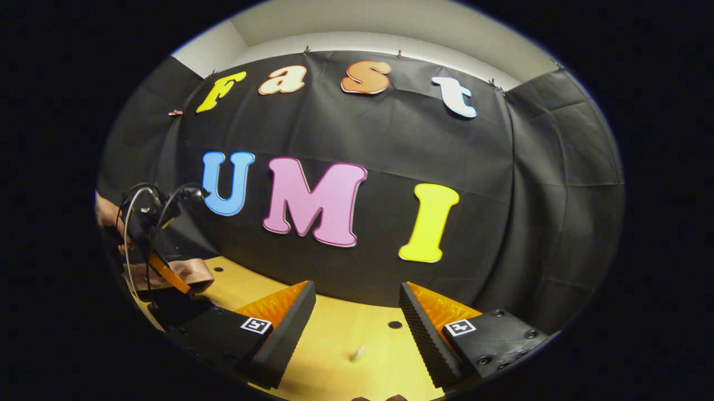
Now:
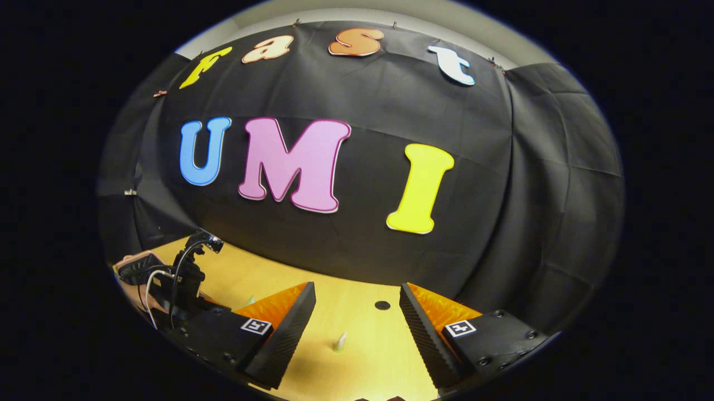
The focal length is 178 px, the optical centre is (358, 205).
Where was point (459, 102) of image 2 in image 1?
[462, 136]
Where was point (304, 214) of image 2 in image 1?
[325, 248]
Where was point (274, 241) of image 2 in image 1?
[296, 270]
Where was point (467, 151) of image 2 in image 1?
[471, 185]
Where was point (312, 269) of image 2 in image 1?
[331, 295]
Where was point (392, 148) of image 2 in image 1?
[403, 189]
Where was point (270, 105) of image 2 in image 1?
[292, 144]
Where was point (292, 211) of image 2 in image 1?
[314, 245]
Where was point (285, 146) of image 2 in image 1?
[308, 187]
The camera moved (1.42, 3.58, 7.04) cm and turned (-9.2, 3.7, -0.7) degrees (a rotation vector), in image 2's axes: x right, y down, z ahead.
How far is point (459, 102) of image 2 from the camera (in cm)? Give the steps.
Match in image 1: (462, 136)
Lens distortion: too large to triangulate
Depth by eye: about 43.4 cm
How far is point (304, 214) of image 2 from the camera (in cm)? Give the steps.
Match in image 1: (325, 248)
Lens distortion: too large to triangulate
Depth by eye: about 54.5 cm
